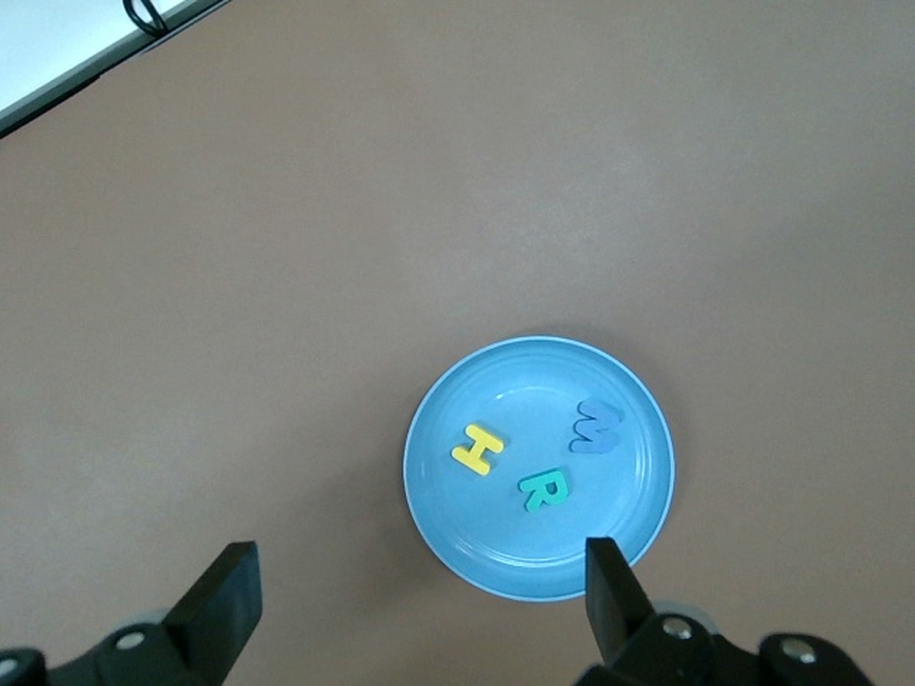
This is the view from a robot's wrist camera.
How far is the fingertip position from the blue plate near column 502, row 388? [inches] 10.5 inches away.
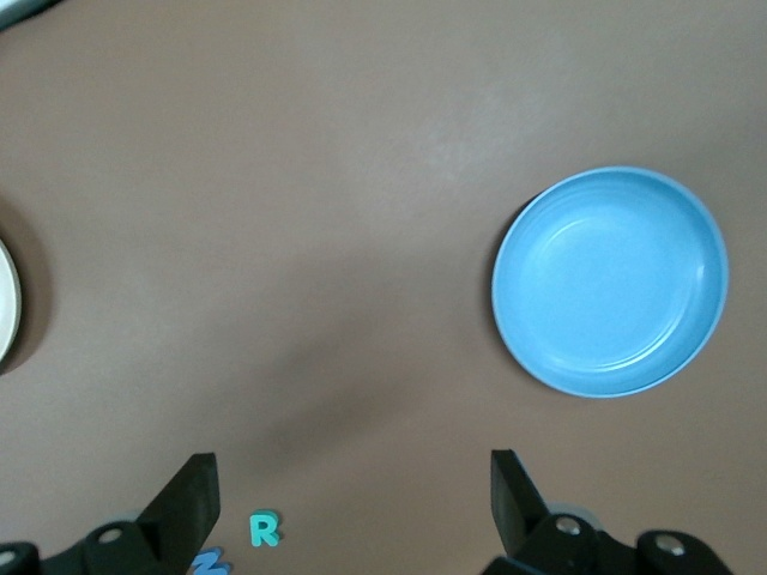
How far is the fingertip position from the blue plate near column 613, row 282? [inches] 13.1 inches away.
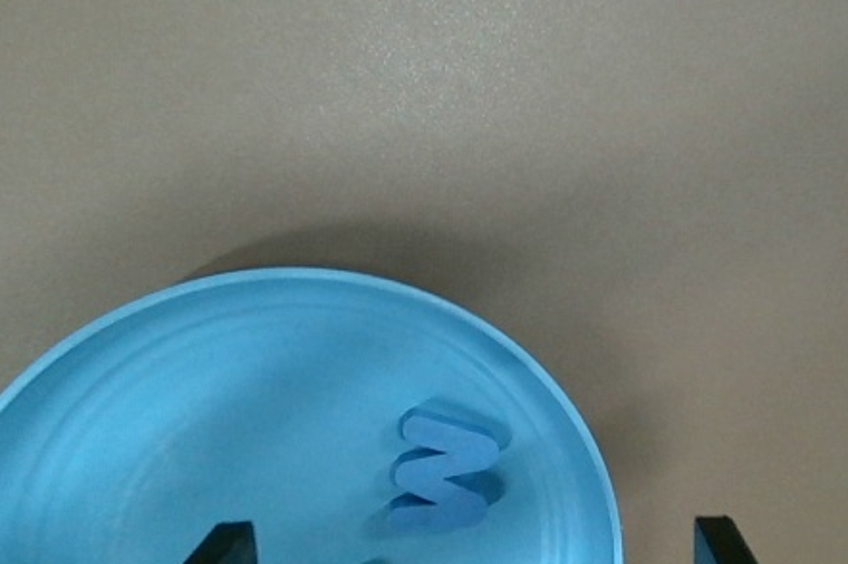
How far is the fingertip position from the blue plate near column 81, row 428? [inches] 5.1 inches away.
